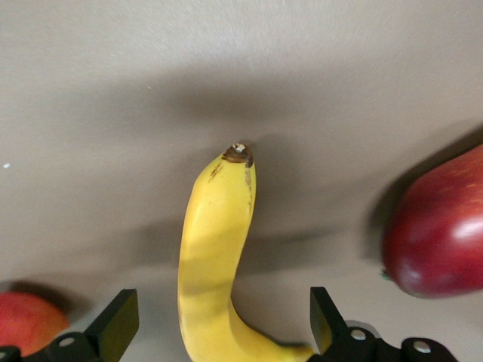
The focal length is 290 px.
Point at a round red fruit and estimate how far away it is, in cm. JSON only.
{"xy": [442, 237], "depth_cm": 14.1}
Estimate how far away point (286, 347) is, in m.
0.234
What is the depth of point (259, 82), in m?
0.156
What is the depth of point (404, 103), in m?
0.164
